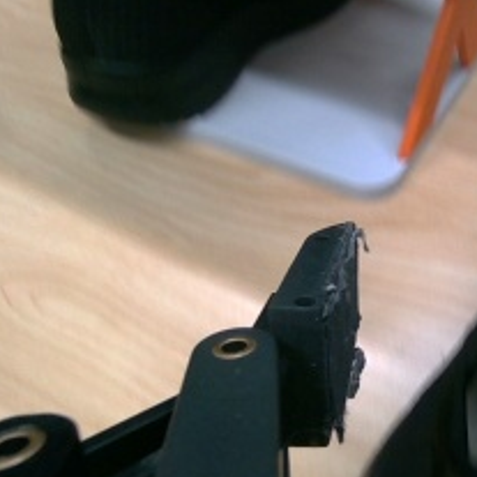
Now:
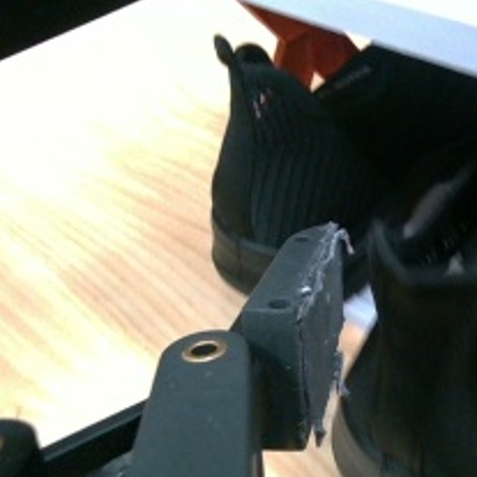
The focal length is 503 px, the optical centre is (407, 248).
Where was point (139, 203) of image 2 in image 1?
out of view
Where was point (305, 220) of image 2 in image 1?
[136, 36]
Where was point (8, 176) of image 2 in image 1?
out of view
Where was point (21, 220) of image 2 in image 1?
out of view
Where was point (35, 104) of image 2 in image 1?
out of view
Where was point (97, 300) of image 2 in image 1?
out of view
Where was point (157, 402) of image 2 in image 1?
on the gripper
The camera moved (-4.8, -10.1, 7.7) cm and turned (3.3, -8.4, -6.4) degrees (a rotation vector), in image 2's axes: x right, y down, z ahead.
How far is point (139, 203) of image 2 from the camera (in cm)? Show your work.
Same point in image 1: out of view, so can't triangulate
Depth by eye ≈ 31.9 cm
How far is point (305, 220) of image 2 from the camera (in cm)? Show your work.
Same point in image 1: (136, 36)
Lens distortion: small
With the camera's turn undone = (136, 36) rotated by (-3.3, 8.4, 6.4) degrees = (251, 58)
Parallax in y = 58 - 220 = -162 px
Pixels from centre = 58 - 248 = -190 px
Depth = (focal length · move down - pixels from centre · move ahead) / parallax = (503 · (-10.1) - (-190) · 7.7) / (-162) = (-5080.3 - (-1463)) / (-162) = -3617.3 / (-162) = 22.3 cm
